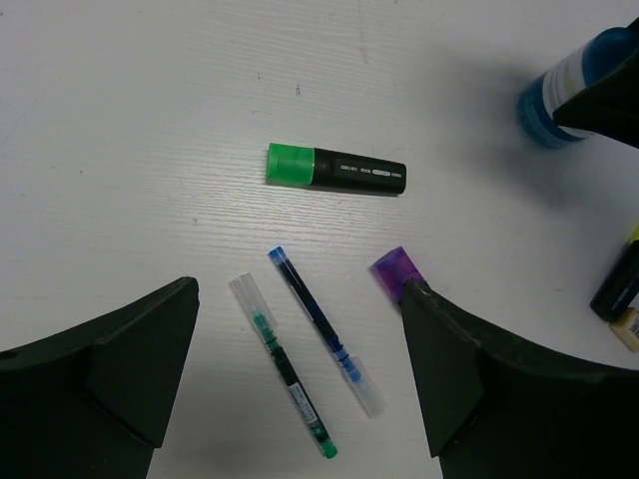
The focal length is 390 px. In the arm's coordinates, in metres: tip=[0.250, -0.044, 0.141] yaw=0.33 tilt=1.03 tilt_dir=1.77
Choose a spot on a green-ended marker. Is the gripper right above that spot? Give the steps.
Green-ended marker: at (245, 288)
Where the gripper would land: (263, 291)
Offset right in the picture: about -0.012 m
Offset up in the picture: about 0.001 m
Picture right, in the arm's axes = (cos(yaw), sin(yaw)) = (cos(0.33), sin(0.33)) = (0.946, 0.324)
Picture up, in the arm's axes = (-sin(yaw), cos(yaw)) = (-0.324, 0.946)
Move = offset right * picture right + offset up * picture up = -0.012 * (0.946, 0.324) + 0.001 * (-0.324, 0.946) = (-0.012, -0.003) m
New position = tip + move = (0.250, -0.044) + (-0.012, -0.003) = (0.238, -0.047) m
Length of the move = sqrt((-0.012)^2 + (-0.003)^2) = 0.012 m
Lined up (within 0.02 m)? 0.012 < 0.02, so yes
